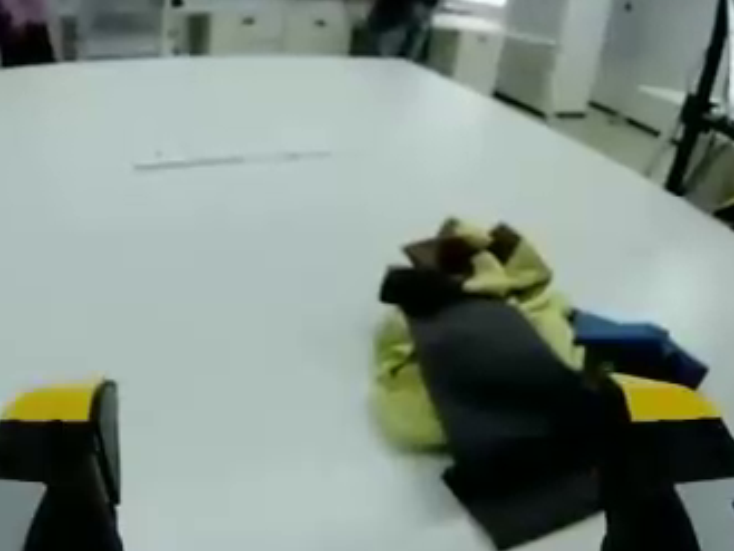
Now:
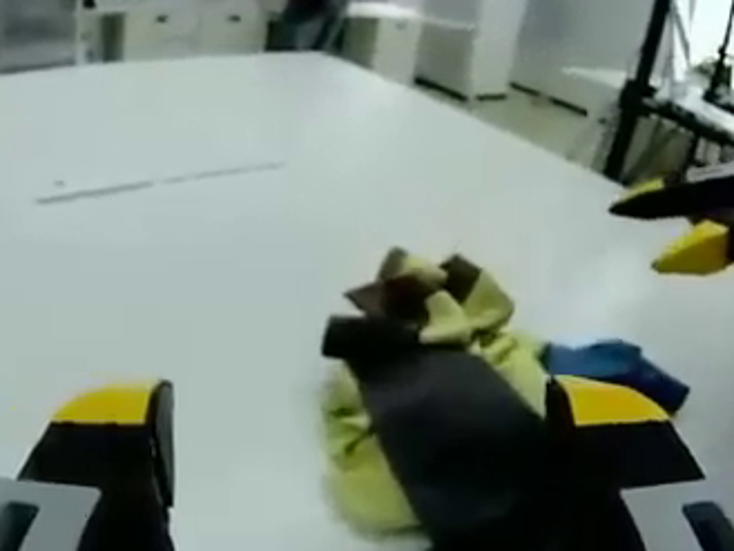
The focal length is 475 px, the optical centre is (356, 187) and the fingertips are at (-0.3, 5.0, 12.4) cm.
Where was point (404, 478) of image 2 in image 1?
[440, 405]
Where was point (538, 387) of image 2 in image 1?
[565, 340]
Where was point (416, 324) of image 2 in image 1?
[461, 276]
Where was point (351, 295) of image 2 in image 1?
[407, 249]
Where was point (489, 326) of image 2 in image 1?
[527, 287]
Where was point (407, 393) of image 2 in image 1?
[449, 332]
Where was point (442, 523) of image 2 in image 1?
[467, 449]
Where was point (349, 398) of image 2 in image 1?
[399, 334]
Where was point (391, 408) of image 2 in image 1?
[434, 344]
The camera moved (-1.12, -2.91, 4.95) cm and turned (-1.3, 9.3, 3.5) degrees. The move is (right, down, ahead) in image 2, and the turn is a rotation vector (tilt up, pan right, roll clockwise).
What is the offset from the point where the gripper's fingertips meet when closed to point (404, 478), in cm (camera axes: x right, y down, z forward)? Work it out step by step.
In image 1: (440, 405)
Lens distortion: too large to triangulate
Depth by eye ≈ 18.1 cm
Right of the camera ≈ 2.2 cm
Down from the camera ≈ 12.9 cm
From the fingertips = (right, down, depth) - fingertips = (2.2, 12.9, 18.1) - (-0.3, 5.0, 12.4) = (2.5, 7.9, 5.7) cm
Between the fingers? no
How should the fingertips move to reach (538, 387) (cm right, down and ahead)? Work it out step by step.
In image 1: (565, 340)
Lens distortion: too large to triangulate
Depth by eye ≈ 22.1 cm
Right of the camera ≈ 9.6 cm
Down from the camera ≈ 10.5 cm
From the fingertips = (right, down, depth) - fingertips = (9.6, 10.5, 22.1) - (-0.3, 5.0, 12.4) = (9.9, 5.5, 9.7) cm
Between the fingers? no
